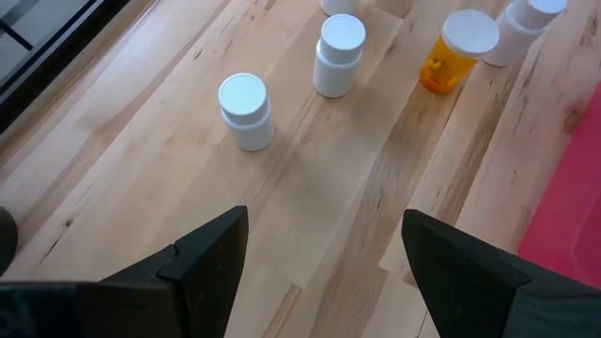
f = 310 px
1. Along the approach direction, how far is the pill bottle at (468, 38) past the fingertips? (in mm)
173mm
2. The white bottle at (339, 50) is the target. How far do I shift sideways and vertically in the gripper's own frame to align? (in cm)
right by 1.8cm / up by 6.4cm
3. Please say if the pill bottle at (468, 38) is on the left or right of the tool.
right
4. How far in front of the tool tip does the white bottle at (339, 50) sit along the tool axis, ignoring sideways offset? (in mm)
158mm
